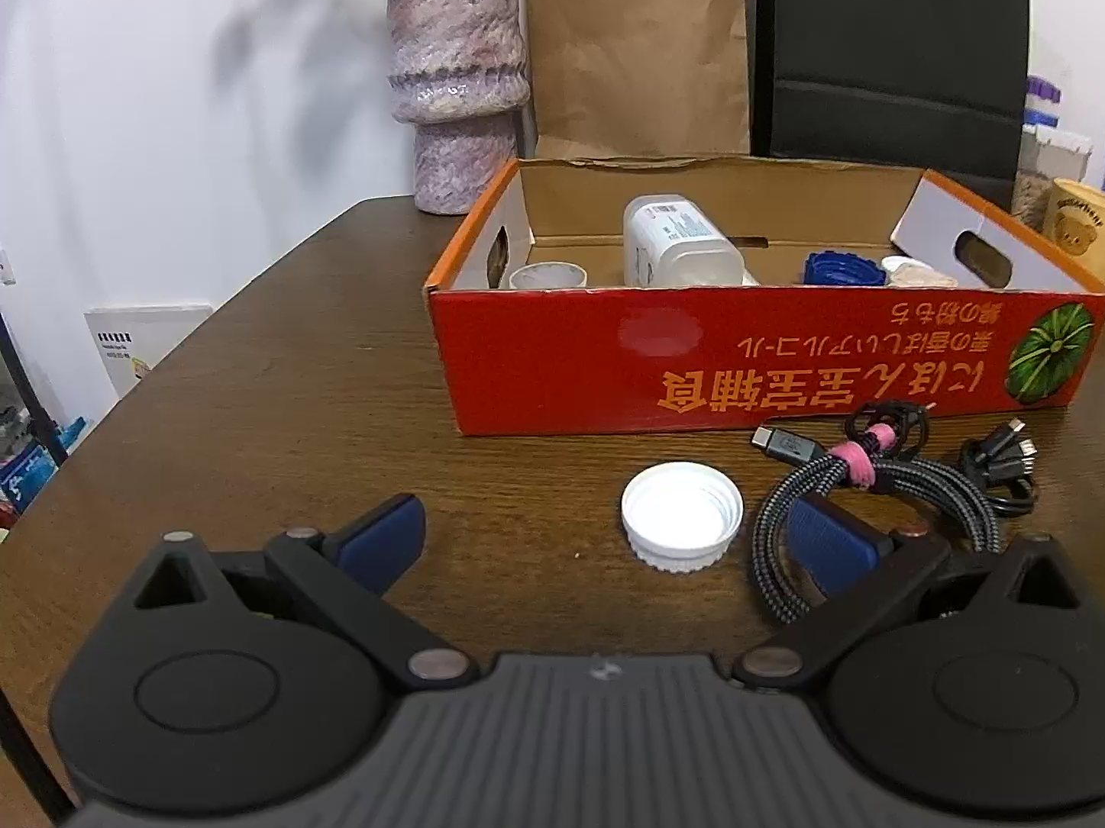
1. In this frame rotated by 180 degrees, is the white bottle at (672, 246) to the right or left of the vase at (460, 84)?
Left.
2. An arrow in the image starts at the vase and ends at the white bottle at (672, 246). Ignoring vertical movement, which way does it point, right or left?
Right.
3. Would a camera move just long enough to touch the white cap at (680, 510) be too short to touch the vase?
Yes.
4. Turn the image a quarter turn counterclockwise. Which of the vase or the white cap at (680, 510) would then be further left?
The vase.
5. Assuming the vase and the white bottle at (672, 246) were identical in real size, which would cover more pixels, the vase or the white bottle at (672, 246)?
The white bottle.
